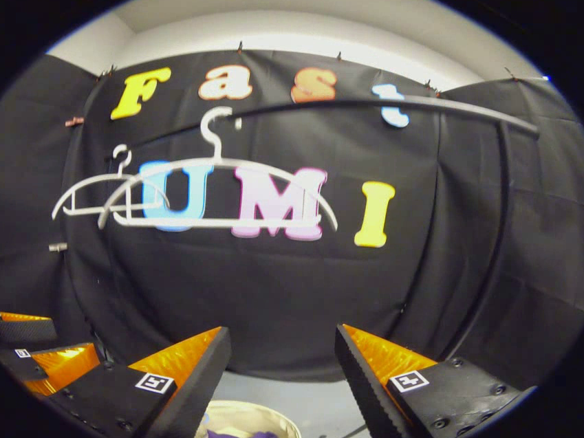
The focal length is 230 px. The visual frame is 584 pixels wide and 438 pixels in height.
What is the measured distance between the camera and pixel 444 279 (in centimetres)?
90.6

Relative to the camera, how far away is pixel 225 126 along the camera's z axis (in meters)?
0.804

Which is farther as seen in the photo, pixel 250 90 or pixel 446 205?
pixel 446 205

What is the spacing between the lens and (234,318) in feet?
3.099

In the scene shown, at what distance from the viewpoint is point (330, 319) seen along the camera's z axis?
1011 millimetres

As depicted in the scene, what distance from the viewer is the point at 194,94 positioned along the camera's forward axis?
753 millimetres

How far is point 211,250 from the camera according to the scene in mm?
888

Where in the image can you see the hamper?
(253, 417)

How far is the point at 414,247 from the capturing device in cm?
103.3

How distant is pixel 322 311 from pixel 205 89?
4.281 ft

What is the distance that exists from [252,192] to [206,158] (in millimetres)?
247

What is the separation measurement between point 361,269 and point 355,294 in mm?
153

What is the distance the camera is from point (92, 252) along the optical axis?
0.726m

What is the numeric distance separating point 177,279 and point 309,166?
817 mm

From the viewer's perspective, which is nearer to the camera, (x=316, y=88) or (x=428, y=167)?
(x=316, y=88)

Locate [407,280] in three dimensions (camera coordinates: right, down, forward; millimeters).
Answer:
(647, 377, 1059)

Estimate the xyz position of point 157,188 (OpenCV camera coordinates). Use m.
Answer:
(-0.565, -0.158, 0.803)
